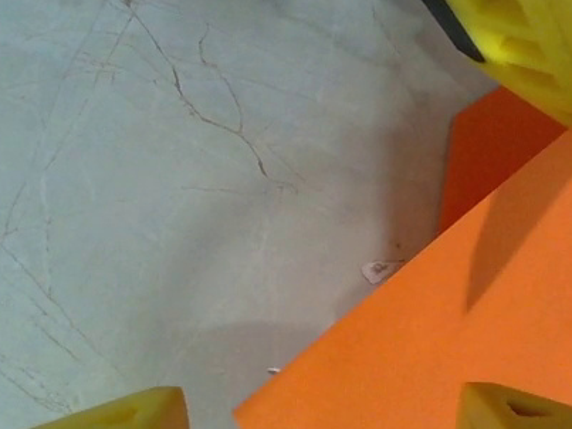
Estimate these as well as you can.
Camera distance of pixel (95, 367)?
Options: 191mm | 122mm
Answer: 122mm
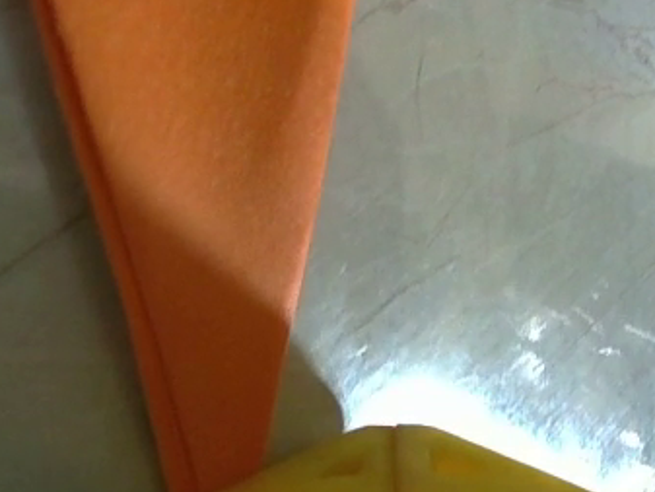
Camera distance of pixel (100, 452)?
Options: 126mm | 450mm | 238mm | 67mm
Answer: 67mm
